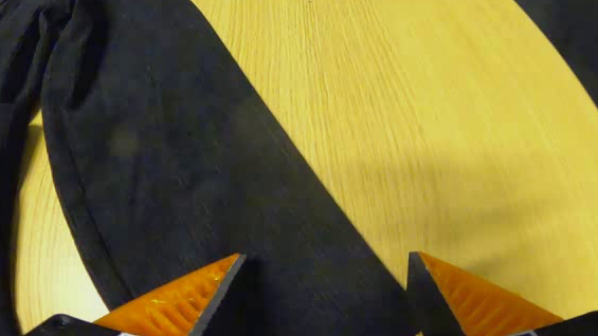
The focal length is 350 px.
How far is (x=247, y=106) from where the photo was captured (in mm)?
219

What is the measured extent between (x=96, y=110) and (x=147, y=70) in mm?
49

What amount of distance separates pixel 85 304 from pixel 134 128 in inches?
4.90

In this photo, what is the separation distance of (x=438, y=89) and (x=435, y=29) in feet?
0.323

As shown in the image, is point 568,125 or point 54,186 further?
point 568,125

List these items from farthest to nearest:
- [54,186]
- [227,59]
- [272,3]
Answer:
1. [272,3]
2. [227,59]
3. [54,186]

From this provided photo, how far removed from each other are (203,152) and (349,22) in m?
0.194

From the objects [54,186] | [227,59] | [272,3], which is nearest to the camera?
[54,186]

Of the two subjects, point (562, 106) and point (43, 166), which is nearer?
point (43, 166)

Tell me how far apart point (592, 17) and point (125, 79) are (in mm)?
745

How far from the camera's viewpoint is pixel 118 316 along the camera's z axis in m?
0.091

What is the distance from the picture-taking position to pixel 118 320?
0.290 feet

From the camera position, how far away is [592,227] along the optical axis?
0.190 m

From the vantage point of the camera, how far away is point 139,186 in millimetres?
182

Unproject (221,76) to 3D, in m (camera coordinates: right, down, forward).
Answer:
(-0.054, -0.071, 0.230)

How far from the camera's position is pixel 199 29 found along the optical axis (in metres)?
0.254

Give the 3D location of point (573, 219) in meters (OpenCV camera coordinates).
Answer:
(0.197, 0.047, 0.194)

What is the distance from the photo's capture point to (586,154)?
0.741 feet

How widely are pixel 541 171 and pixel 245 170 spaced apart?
0.210 metres

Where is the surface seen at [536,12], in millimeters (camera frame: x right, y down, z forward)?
(527, -391, 573)

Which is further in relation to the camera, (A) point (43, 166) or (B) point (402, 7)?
(B) point (402, 7)

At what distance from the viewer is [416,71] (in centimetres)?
26.0

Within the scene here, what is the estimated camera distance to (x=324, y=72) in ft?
0.820
